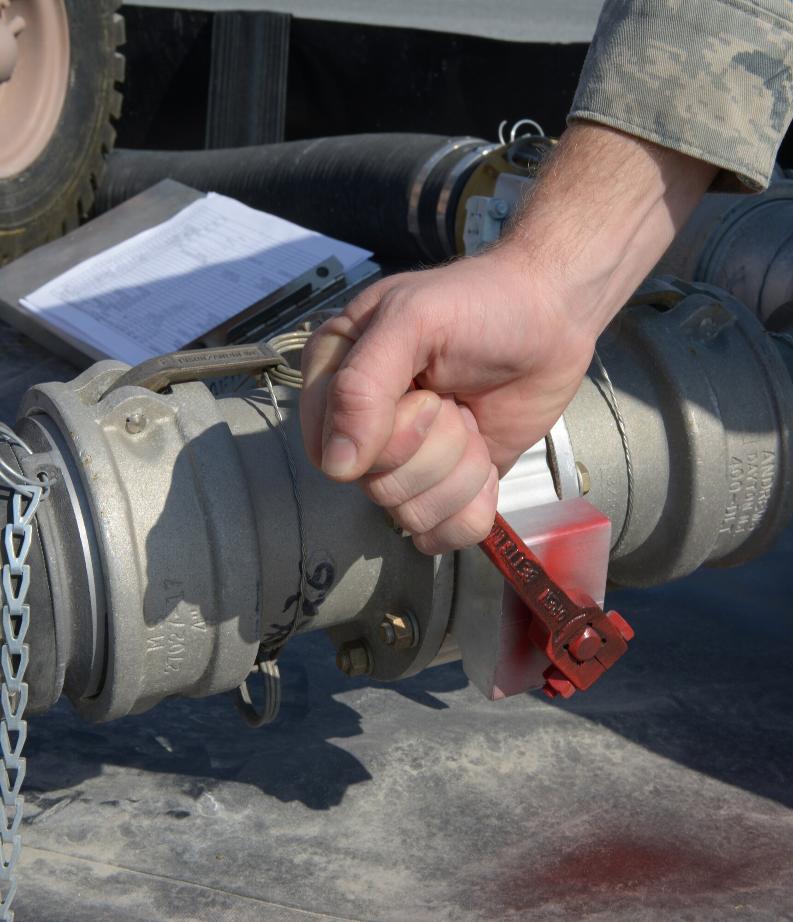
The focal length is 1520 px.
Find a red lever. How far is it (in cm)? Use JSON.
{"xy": [559, 616], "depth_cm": 73.5}
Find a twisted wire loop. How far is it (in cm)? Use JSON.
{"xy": [625, 449], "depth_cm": 82.3}
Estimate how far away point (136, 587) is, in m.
0.707
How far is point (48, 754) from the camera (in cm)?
92.9
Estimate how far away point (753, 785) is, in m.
0.932
